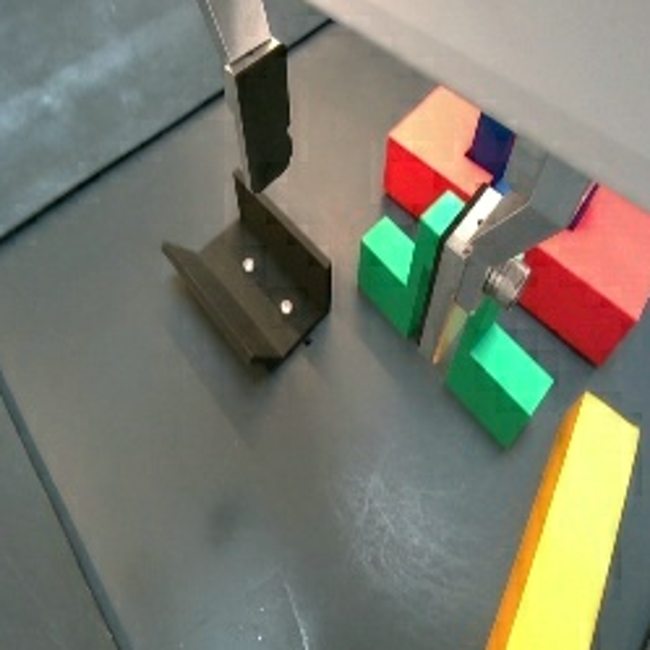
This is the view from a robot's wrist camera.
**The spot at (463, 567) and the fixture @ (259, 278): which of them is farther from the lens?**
fixture @ (259, 278)

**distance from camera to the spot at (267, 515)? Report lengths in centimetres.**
28.4

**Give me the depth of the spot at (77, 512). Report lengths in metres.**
0.284

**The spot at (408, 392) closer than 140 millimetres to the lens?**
No

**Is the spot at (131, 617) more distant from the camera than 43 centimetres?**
No

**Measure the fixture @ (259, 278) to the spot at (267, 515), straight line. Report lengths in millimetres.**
158

